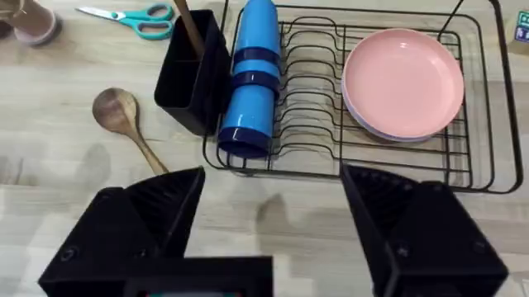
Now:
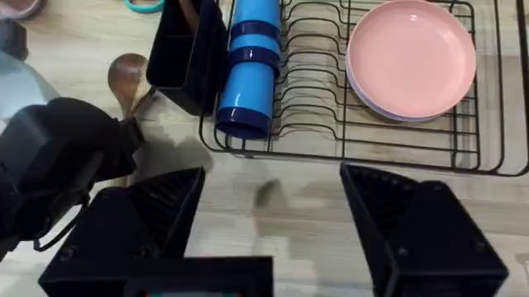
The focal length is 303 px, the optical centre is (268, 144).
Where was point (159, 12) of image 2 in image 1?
[167, 39]
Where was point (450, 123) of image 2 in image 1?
[442, 143]
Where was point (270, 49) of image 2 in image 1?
[271, 73]
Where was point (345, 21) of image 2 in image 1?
[340, 48]
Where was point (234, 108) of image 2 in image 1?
[236, 128]
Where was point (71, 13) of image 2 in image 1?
[83, 40]
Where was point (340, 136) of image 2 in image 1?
[337, 155]
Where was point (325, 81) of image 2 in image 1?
[322, 103]
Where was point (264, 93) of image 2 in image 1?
[264, 114]
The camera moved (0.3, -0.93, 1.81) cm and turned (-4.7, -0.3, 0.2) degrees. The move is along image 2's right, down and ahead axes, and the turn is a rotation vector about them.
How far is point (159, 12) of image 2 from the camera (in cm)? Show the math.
In image 1: (167, 39)
Lens distortion: small
With the camera's turn undone = (167, 39) rotated by (4.7, 0.3, -0.2) degrees = (165, 11)
Parallax in x = 165 - 159 = 6 px, too small to triangulate
Estimated depth ≈ 52.5 cm
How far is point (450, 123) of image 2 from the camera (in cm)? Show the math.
In image 1: (442, 143)
Lens distortion: small
With the camera's turn undone = (442, 143) rotated by (4.7, 0.3, -0.2) degrees = (445, 117)
Parallax in y = 117 - 123 = -6 px, too small to triangulate
Estimated depth ≈ 46.1 cm
